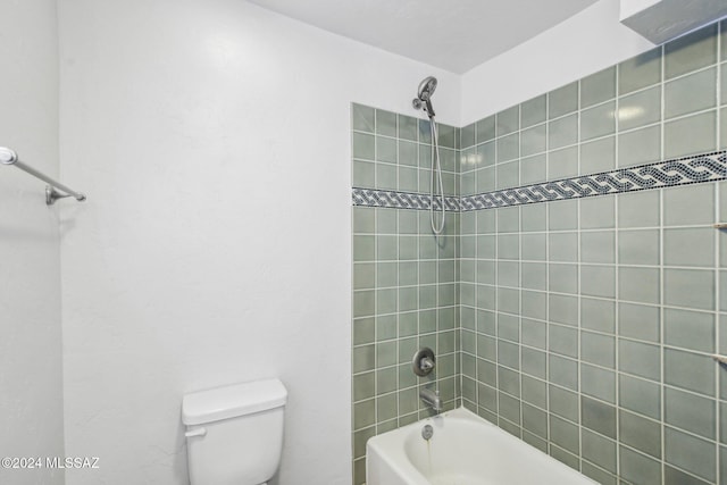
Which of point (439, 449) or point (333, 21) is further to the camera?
point (439, 449)

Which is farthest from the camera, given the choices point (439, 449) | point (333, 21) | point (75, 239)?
point (439, 449)

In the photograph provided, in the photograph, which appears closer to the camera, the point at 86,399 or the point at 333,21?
the point at 86,399

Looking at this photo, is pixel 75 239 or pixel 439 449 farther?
pixel 439 449

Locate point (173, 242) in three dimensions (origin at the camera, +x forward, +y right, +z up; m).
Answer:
(1.29, -0.75, 0.00)

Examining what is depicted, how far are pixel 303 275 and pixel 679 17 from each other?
1.64 m

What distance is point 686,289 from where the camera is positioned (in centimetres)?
114

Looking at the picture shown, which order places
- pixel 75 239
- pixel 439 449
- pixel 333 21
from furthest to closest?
pixel 439 449, pixel 333 21, pixel 75 239

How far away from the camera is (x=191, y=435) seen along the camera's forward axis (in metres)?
1.17

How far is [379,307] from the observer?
5.70 ft

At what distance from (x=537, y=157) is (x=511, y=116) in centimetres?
29

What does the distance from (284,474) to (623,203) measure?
1.85 m

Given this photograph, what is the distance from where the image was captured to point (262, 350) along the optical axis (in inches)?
57.2

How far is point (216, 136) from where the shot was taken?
136 cm

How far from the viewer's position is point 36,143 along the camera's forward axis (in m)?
0.95

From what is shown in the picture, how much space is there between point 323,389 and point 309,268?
590 millimetres

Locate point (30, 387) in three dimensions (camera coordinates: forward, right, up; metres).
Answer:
(0.88, -0.89, -0.39)

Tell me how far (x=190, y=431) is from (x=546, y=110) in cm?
203

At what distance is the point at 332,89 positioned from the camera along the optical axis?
162 cm

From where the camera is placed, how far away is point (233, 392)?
1.32 metres

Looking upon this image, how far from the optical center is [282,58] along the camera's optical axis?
4.90ft

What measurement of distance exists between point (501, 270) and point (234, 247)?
4.48ft

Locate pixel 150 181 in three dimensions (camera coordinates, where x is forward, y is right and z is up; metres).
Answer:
(1.25, -0.81, 0.23)
